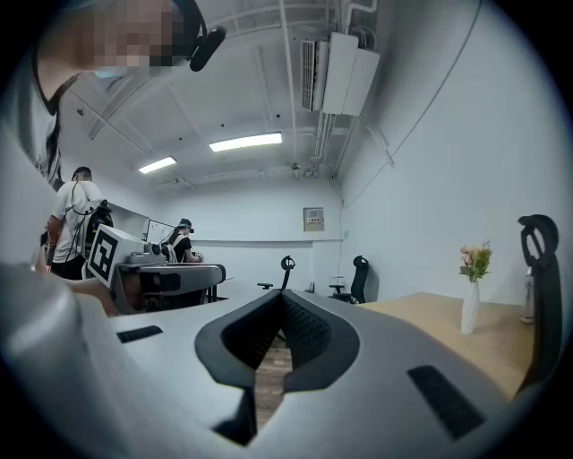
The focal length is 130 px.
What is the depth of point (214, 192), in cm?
351.9
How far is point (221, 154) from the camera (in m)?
2.78
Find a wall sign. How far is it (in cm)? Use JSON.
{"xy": [313, 219], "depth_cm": 313.8}
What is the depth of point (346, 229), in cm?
290.5
